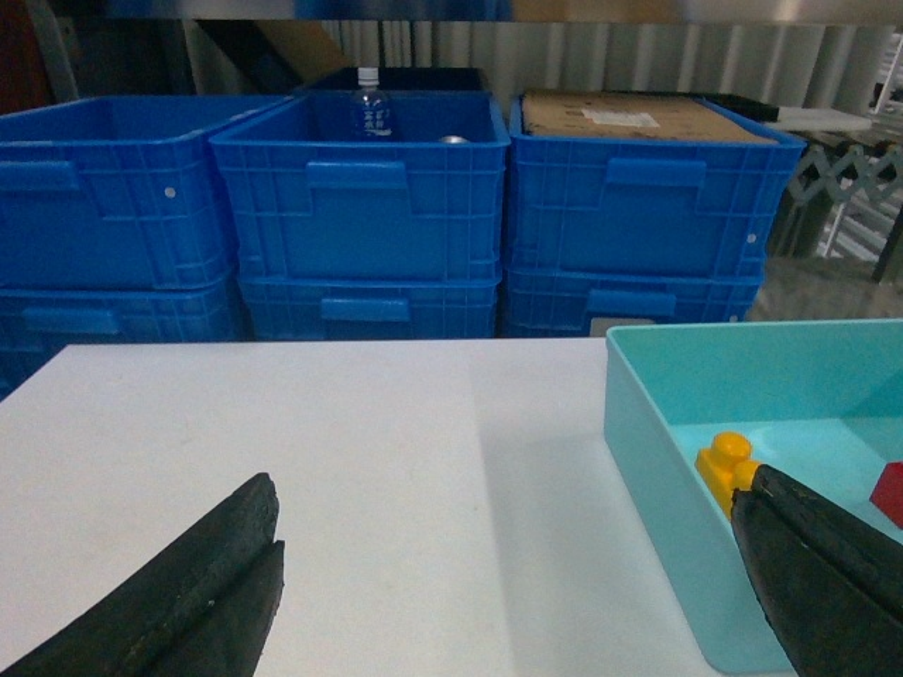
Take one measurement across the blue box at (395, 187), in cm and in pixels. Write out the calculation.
Physical size ≈ 29.2 cm
Endpoints: (228, 186), (502, 188)
Size in the image = √((502 − 228)² + (188 − 186)²) = 274 px
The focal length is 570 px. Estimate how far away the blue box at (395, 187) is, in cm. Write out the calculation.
Distance = focal length × physical size / size in the image = 570 × 29.2 / 274 = 60.7 cm
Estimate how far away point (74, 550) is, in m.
0.40
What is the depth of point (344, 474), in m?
0.46
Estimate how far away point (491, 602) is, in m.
0.36
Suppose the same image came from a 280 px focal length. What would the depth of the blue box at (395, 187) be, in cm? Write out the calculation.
Distance = focal length × physical size / size in the image = 280 × 29.2 / 274 = 29.8 cm
